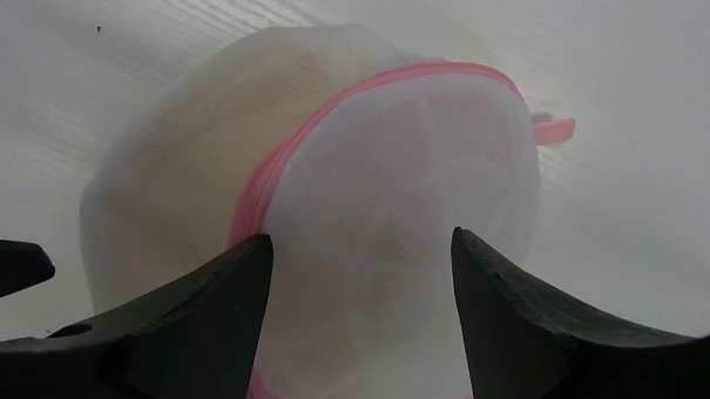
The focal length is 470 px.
Query: How far in front of the end effector tip, along its axis, is the laundry bag at (332, 142)? Reply in plain English.
Result: Still 8.0 centimeters.
Query: Need the left-right offset of the laundry bag at (332, 142) wrt the fingertips. Reply in plain English.
Result: 1.7 centimeters left, approximately.
